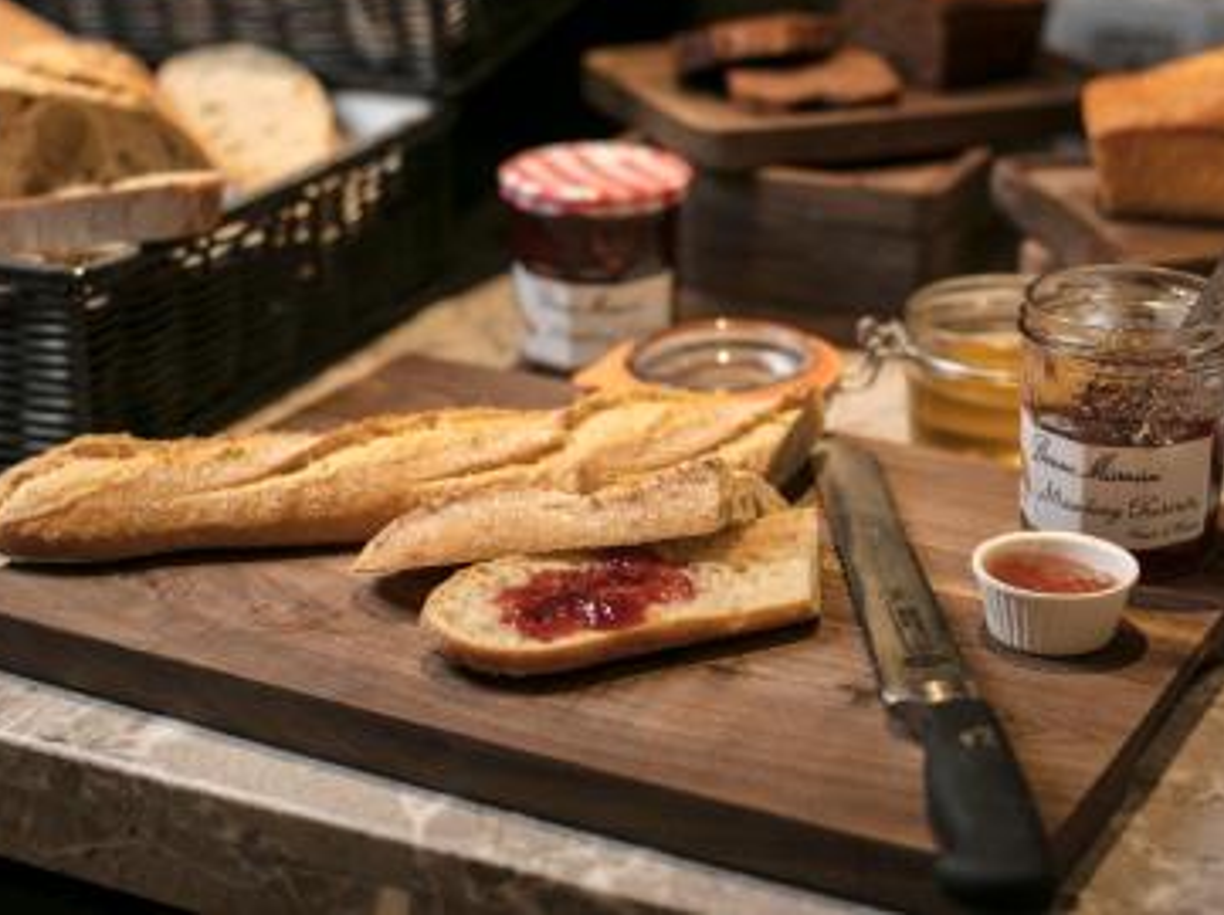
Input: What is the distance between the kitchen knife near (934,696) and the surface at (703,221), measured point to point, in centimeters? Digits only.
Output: 49.0
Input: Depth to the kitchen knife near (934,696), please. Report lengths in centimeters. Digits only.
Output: 118.6
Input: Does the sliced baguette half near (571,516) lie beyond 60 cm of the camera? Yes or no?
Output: Yes
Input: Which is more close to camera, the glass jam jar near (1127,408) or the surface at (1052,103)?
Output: glass jam jar near (1127,408)
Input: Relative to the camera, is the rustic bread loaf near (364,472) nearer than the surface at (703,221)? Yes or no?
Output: Yes
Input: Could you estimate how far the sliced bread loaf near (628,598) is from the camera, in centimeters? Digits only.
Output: 124.1
